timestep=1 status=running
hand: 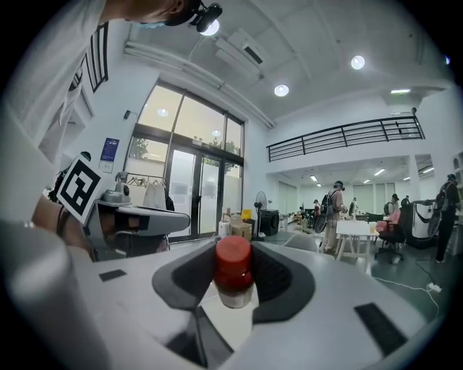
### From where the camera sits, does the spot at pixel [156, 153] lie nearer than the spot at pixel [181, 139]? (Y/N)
Y

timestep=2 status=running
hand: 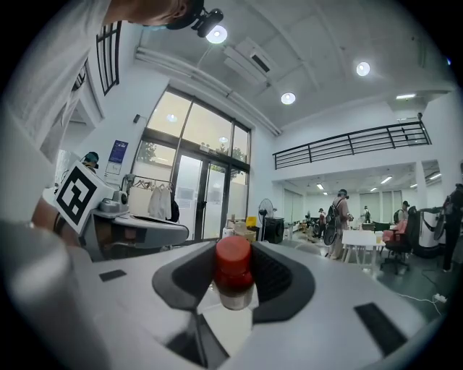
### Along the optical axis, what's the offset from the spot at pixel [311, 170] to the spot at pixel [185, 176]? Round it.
approximately -0.8 metres

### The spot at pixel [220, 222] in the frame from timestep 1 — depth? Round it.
approximately 2.8 metres

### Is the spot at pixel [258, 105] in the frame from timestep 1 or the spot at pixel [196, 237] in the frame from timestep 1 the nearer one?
the spot at pixel [196, 237] in the frame from timestep 1

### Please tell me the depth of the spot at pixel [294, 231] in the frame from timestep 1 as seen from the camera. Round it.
approximately 4.4 metres

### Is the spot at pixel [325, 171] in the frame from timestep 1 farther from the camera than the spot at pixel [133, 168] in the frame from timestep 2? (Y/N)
Y

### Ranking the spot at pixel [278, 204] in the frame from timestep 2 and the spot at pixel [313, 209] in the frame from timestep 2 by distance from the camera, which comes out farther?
the spot at pixel [313, 209] in the frame from timestep 2

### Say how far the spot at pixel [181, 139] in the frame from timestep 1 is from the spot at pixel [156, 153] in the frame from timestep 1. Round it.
approximately 0.8 metres

